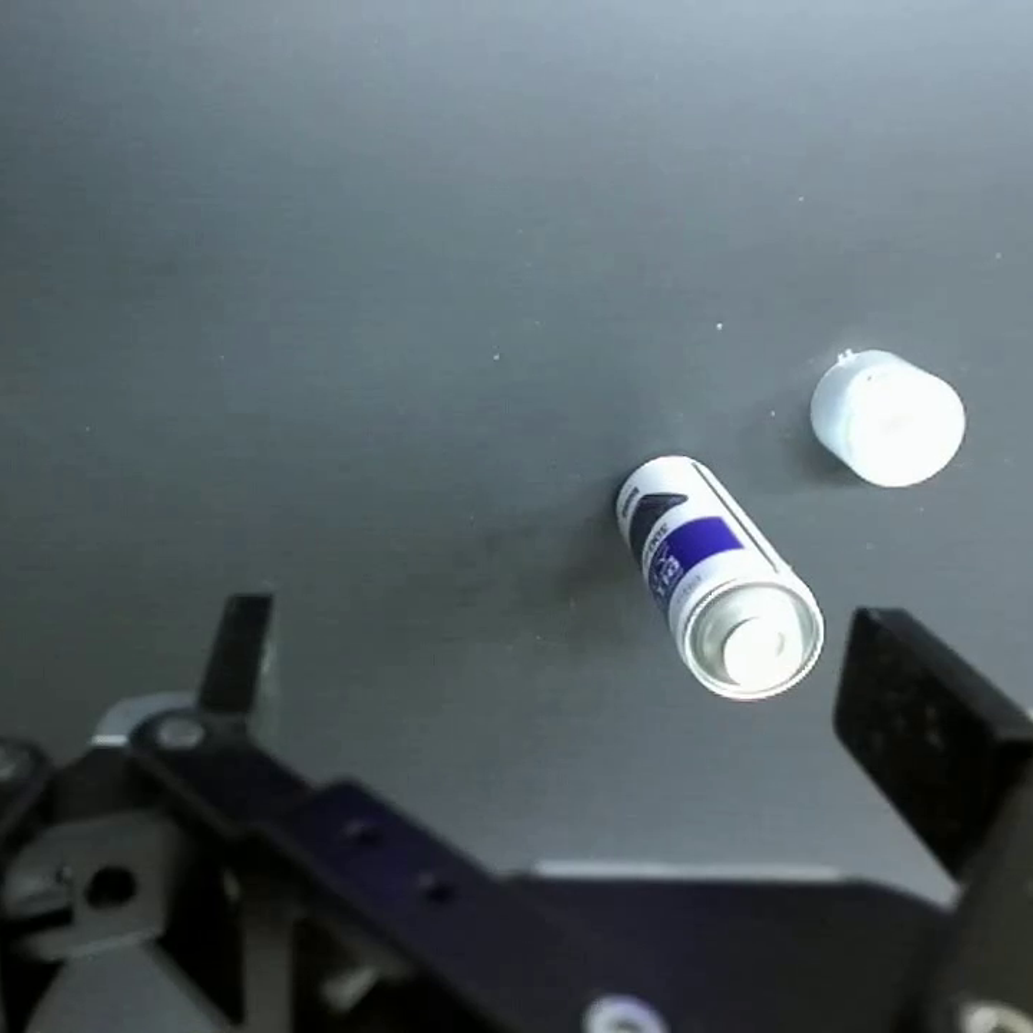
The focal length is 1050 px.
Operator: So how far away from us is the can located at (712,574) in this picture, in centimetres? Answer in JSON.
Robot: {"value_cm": 47.1}
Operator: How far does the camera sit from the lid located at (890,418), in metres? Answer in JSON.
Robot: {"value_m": 0.520}
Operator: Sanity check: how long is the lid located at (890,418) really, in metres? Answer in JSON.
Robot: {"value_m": 0.085}
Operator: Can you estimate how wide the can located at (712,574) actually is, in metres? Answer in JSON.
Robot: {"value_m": 0.056}
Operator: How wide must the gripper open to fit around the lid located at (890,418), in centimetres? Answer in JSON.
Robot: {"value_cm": 6.0}
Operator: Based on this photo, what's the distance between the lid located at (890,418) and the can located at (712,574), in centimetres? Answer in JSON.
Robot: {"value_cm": 13.7}
